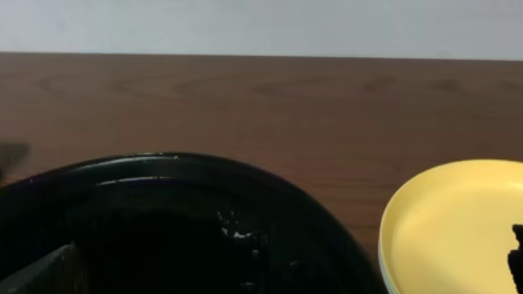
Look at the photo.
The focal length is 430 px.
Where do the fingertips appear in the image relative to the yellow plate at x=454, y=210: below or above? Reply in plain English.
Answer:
In the image, the fingertips are below the yellow plate at x=454, y=210.
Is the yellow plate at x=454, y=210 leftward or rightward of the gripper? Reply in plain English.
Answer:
In this image, the yellow plate at x=454, y=210 sits on the gripper's right.
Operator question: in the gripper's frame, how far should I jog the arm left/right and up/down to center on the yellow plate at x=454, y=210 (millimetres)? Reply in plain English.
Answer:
To center the yellow plate at x=454, y=210 on the tool axis, the gripper moves 123 millimetres to the right and 128 millimetres down.
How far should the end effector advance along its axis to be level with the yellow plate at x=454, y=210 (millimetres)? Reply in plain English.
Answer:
In the gripper's forward direction, the gap from the tips to the yellow plate at x=454, y=210 measures 193 millimetres.
